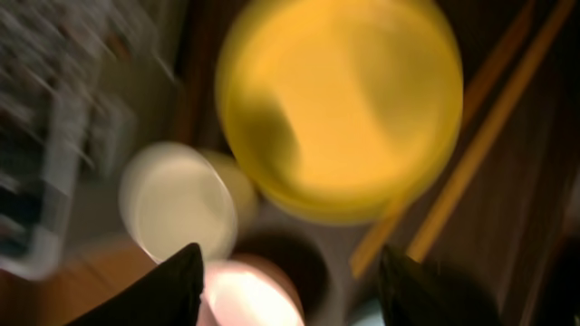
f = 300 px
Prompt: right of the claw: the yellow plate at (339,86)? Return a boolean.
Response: True

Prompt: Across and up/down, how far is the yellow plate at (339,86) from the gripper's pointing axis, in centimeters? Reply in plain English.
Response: The sideways and vertical offset from the gripper's axis to the yellow plate at (339,86) is 4.2cm right and 2.6cm up.

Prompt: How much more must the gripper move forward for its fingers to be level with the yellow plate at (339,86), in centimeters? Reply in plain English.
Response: The approach depth from the fingertips to the yellow plate at (339,86) is about 17.8cm.

